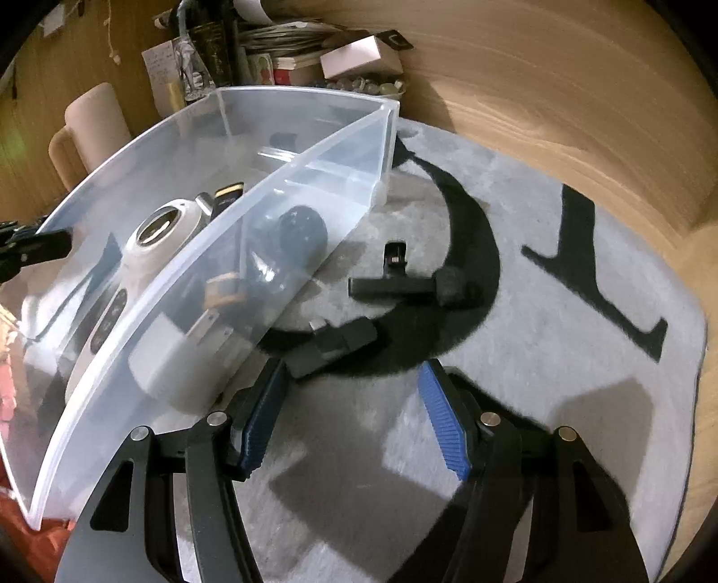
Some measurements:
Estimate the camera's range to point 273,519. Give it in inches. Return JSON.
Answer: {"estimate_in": 3.3}
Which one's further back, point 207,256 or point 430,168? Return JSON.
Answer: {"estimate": "point 430,168"}
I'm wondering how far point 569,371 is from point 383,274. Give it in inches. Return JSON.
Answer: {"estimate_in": 4.9}
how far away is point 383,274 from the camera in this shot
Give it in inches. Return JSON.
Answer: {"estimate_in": 5.8}
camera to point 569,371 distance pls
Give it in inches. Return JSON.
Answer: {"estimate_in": 4.7}
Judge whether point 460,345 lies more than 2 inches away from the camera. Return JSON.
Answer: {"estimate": true}
